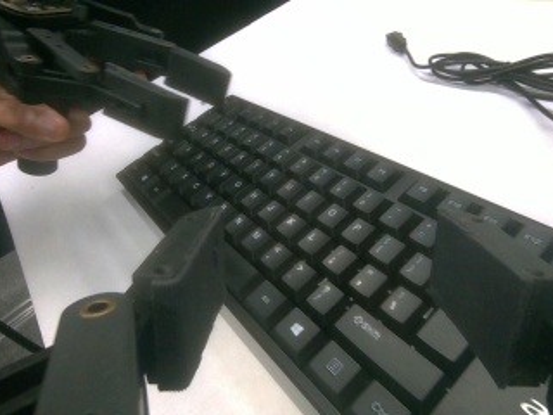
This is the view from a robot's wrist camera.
**Compare the depth of the surface at x=171, y=163 and the surface at x=139, y=289; which is closer to the camera?**
The surface at x=139, y=289

**How far from the camera would you say the surface at x=503, y=49 is, in m? Roughly is fine.**
0.31 m

**The surface at x=496, y=194 is how far from the camera, in m? Roughly is fine.**
0.21 m

